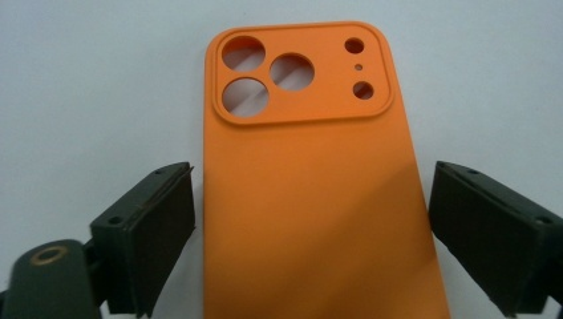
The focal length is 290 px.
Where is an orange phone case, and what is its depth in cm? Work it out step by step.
Pixel: (312, 180)
Endpoints: (205, 170), (417, 170)
Span in the image = 417 - 205 = 212 px
Real span ≈ 6.8 cm
Depth = focal length · real span / span in the image = 290 · 6.8 / 212 = 9.3 cm
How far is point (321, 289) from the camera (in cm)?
8.3
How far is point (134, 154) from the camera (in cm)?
11.3
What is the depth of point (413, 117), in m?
0.119
